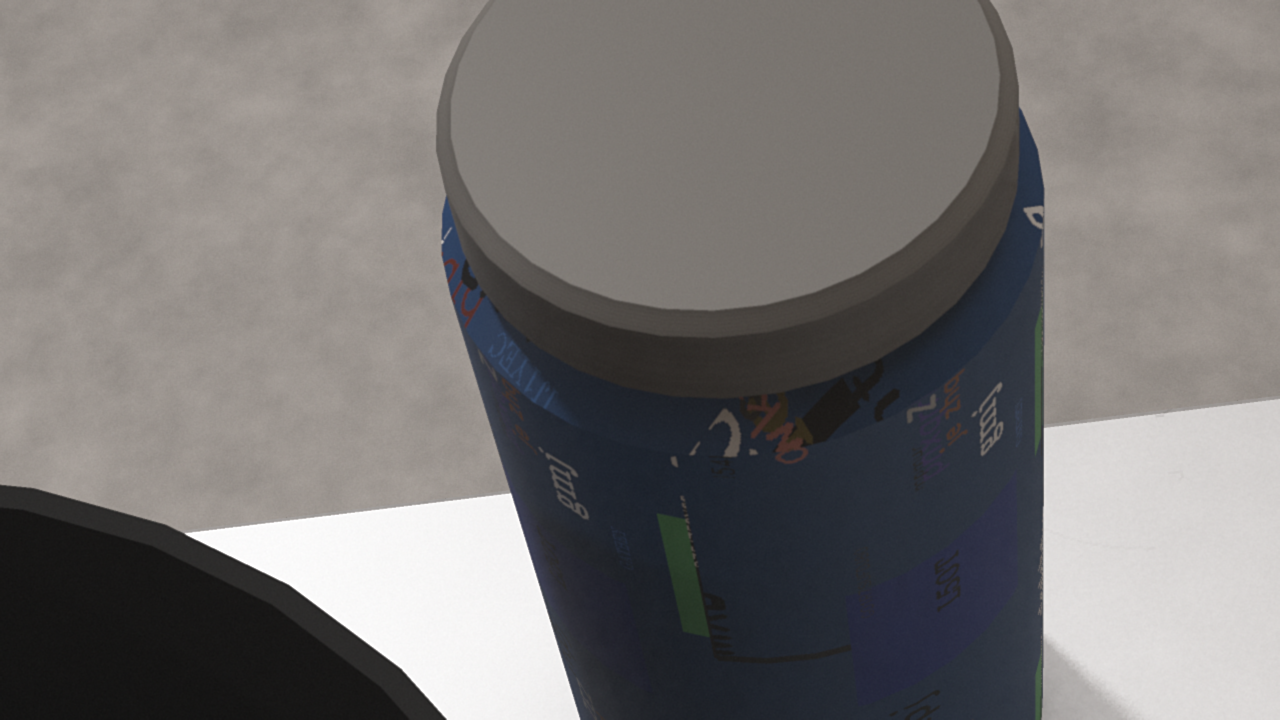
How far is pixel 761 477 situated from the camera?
0.931 feet

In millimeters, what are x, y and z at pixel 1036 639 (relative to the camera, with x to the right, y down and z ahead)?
(55, 38, 362)

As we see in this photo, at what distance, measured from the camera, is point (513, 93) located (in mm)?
287

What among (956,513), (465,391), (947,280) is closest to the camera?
(947,280)

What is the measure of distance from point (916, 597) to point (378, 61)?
126.0 cm

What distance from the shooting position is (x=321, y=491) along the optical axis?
1.372 metres

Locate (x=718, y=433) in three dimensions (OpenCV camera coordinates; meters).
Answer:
(0.008, 0.008, 0.280)

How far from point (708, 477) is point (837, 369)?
0.020 meters

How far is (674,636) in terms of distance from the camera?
0.317 metres

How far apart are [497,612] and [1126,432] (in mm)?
105

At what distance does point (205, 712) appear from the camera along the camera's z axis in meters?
0.329

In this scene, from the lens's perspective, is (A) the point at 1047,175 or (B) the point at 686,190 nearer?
(B) the point at 686,190

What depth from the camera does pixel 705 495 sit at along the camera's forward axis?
28.7 centimetres

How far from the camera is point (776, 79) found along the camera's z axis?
0.930 ft

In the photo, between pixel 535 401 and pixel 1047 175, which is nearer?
pixel 535 401

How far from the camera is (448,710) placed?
410mm

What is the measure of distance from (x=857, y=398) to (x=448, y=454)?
1104mm
